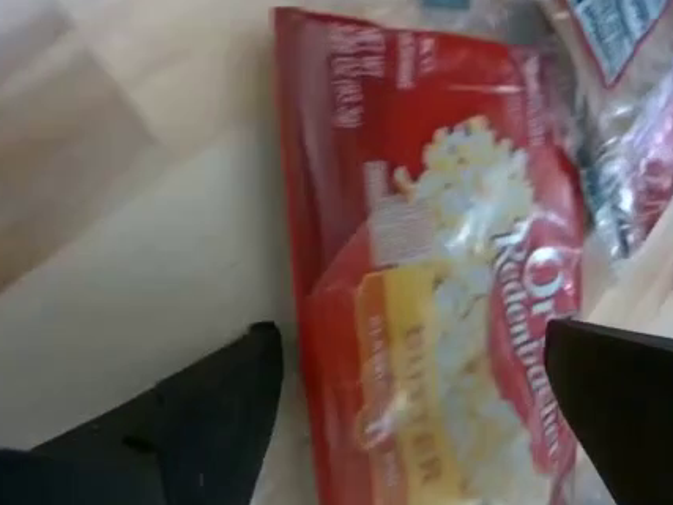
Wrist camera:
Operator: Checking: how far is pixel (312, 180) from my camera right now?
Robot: Approximately 8.9 centimetres.
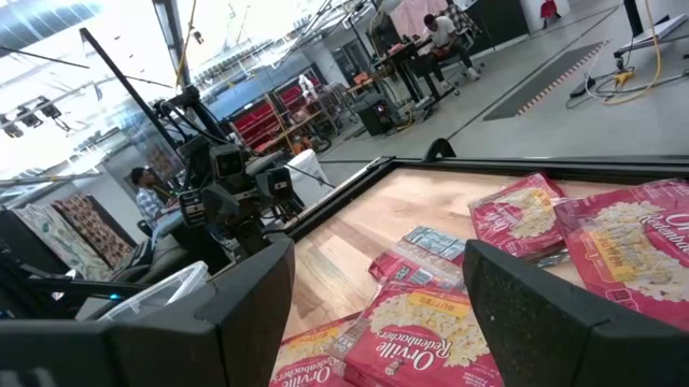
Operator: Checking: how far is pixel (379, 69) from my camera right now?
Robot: Approximately 460.2 centimetres.
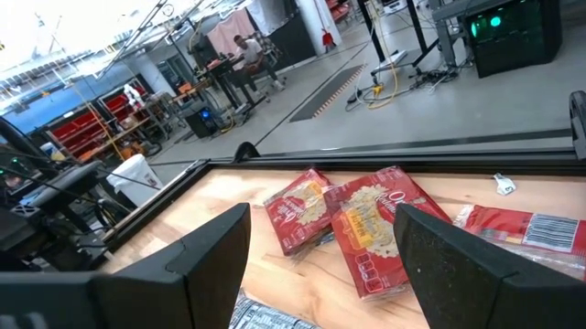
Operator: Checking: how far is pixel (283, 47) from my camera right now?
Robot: Approximately 502.1 centimetres.
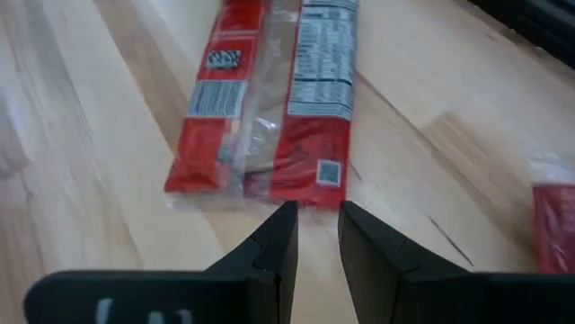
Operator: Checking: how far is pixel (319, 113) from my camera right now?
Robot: Approximately 17.0 centimetres.
